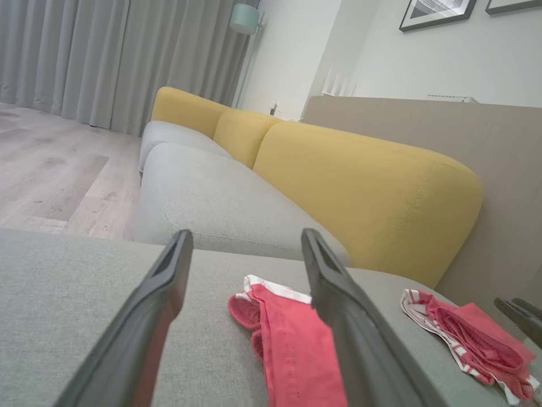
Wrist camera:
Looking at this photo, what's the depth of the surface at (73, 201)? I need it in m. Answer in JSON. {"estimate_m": 1.19}
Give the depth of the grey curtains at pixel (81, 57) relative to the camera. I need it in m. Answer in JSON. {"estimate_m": 2.74}
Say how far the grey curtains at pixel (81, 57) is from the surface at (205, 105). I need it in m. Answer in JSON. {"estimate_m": 1.51}
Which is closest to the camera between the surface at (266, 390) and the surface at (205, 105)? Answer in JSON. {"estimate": "surface at (266, 390)"}
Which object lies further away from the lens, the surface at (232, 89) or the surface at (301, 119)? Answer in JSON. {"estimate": "surface at (232, 89)"}
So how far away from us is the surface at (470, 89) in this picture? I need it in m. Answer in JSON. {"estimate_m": 1.28}
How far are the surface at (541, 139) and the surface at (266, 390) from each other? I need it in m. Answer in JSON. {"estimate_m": 0.99}
